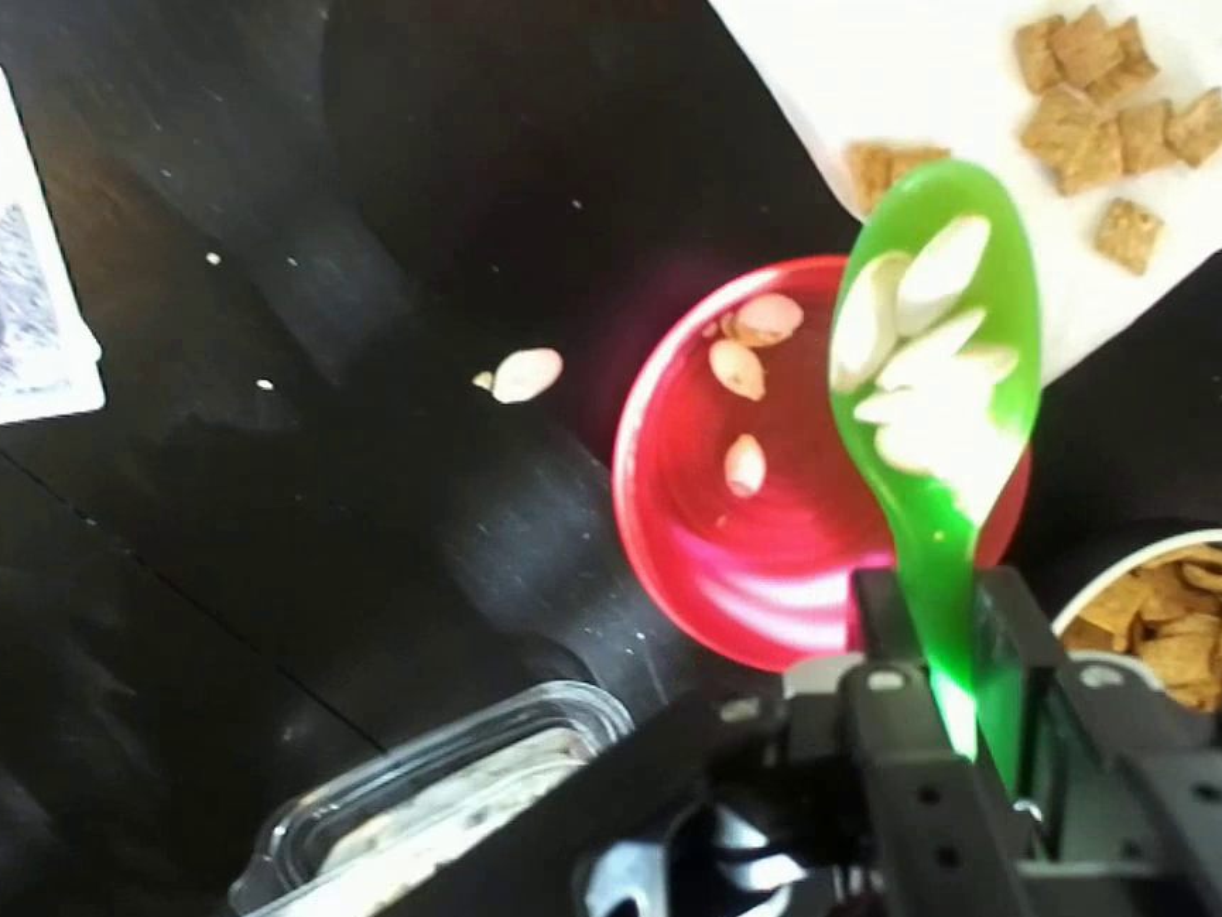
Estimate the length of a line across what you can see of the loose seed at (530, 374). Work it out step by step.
Actual span ≈ 2.1 cm
Opposite edges: (492, 380), (562, 370)
Span in pixels = √((562 − 492)² + (380 − 370)²) = 71 px
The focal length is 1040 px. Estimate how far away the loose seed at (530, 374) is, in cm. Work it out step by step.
Distance = focal length × actual span ÷ span in pixels = 1040 × 2.1 ÷ 71 = 30.8 cm
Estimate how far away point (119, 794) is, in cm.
32.1
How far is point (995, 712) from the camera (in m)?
0.150
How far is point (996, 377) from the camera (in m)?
0.155
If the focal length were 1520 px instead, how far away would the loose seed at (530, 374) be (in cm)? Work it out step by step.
Distance = focal length × actual span ÷ span in pixels = 1520 × 2.1 ÷ 71 = 45.0 cm
